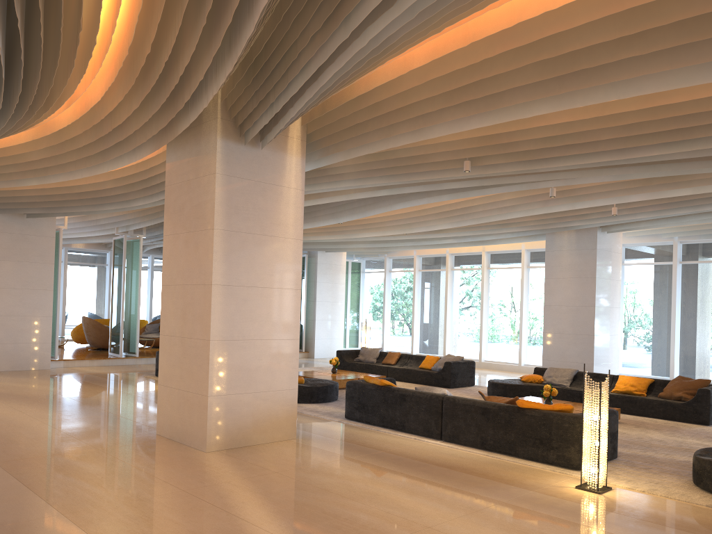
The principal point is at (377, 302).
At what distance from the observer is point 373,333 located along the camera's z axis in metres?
22.0

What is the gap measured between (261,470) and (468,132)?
4697mm

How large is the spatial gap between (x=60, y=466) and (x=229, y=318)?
2.26 meters

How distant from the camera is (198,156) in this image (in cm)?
720

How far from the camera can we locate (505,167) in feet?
26.4

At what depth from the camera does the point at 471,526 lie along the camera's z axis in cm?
476

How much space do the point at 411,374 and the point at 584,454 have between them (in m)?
7.55

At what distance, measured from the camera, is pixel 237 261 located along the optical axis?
7116 millimetres

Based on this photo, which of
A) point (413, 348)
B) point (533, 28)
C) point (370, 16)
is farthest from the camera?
point (413, 348)

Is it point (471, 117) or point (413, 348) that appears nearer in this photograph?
point (471, 117)

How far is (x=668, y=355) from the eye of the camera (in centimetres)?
1479

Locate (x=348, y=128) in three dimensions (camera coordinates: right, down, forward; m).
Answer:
(-0.35, -2.06, 7.31)

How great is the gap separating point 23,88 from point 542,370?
9.88 metres

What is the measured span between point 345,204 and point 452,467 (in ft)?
23.7

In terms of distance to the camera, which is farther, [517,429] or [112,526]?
[517,429]

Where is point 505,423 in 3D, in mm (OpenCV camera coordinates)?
(1483, 1399, 7120)

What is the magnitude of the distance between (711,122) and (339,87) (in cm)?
381

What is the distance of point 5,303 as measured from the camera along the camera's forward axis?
13.9 meters

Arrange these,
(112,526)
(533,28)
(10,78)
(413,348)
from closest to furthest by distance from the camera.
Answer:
(112,526) → (533,28) → (10,78) → (413,348)

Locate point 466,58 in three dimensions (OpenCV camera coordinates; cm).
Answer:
(79, -216, 546)

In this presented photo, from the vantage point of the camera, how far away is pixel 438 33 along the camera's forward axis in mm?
5015

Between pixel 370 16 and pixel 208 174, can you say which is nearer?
pixel 370 16

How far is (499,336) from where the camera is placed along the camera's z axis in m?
18.2
